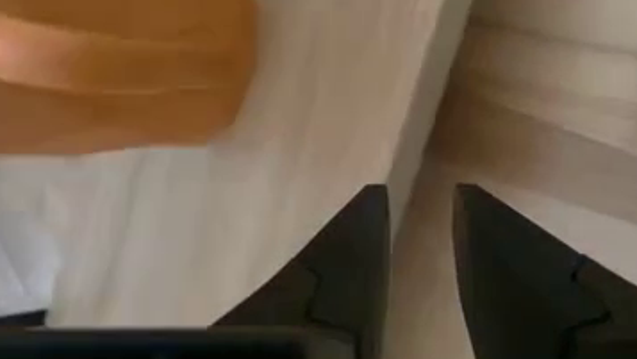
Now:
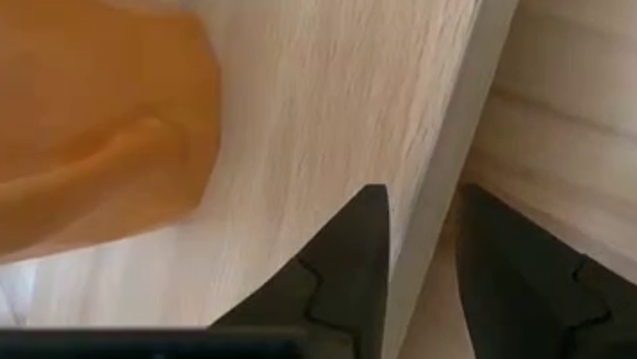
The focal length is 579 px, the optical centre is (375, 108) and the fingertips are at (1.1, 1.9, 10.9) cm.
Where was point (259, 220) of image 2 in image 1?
[283, 144]
